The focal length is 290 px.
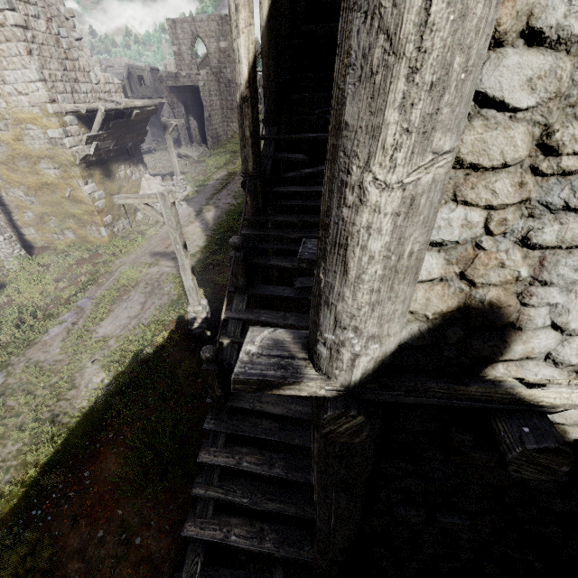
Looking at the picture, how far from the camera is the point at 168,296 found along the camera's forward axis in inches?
457

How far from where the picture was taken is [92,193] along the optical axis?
14570mm

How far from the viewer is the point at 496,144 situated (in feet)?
3.74

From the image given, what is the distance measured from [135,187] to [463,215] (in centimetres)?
2047

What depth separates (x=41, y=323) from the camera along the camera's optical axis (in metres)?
10.6

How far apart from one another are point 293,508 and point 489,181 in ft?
18.2

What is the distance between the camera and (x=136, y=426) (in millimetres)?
7336

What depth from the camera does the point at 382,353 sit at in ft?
5.36

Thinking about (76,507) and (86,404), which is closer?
(76,507)

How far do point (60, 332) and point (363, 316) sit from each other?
12.2 m

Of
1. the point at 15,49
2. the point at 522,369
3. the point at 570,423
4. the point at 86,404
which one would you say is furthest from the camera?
the point at 15,49

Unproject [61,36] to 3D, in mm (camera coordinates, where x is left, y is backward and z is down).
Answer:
(11986, -15250, -13320)

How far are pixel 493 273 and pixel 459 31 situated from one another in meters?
0.99

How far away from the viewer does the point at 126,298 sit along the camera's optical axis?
11617mm

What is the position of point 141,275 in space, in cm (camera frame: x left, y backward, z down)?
(646, -1264, -61)

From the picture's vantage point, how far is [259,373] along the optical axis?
6.17ft

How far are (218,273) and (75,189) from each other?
848 centimetres

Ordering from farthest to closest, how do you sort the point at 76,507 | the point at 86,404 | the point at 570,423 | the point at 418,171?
the point at 86,404, the point at 76,507, the point at 570,423, the point at 418,171

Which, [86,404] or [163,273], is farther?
[163,273]

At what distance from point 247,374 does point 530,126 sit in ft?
6.06

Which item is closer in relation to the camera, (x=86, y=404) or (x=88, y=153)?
(x=86, y=404)

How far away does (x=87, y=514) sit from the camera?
5879mm

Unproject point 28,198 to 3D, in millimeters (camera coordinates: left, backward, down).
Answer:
(13221, -14664, -4605)
